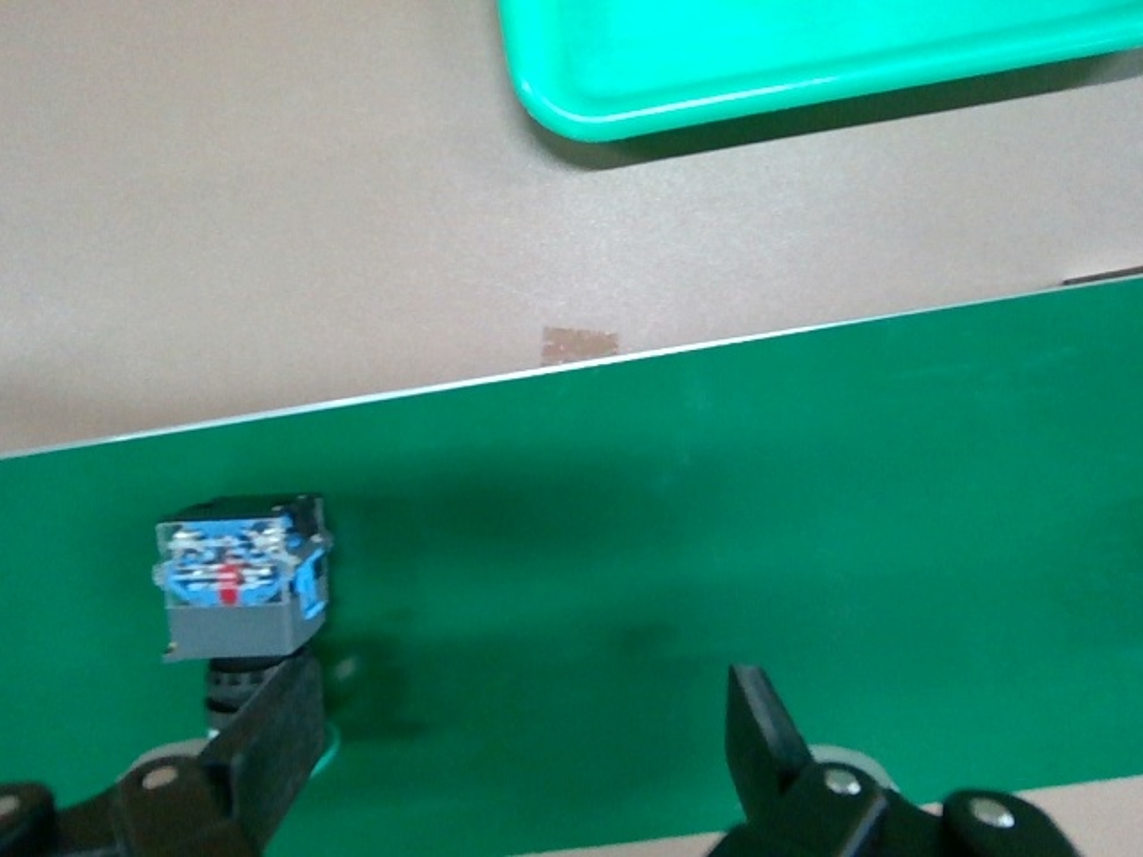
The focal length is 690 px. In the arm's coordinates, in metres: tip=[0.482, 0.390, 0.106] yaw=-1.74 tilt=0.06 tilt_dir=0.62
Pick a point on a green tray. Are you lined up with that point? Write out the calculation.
Green tray: pixel (604, 70)
Spot straight below the gripper: (544, 621)
Error right in the image ≈ 0.020 m
Error up in the image ≈ 0.185 m
Image right, in the arm's axes = (cos(yaw), sin(yaw)) = (cos(-1.74), sin(-1.74)) = (-0.168, -0.986)
Image up, in the arm's axes = (-sin(yaw), cos(yaw)) = (0.986, -0.168)
Move = error right * image right + error up * image up = 0.020 * (-0.168, -0.986) + 0.185 * (0.986, -0.168) = (0.179, -0.051) m
New position = tip + move = (0.482, 0.390) + (0.179, -0.051) = (0.661, 0.339) m
Distance to move = sqrt(0.179^2 + (-0.051)^2) = 0.186 m
Lined up (within 0.02 m)? 0.186 >= 0.02, so no
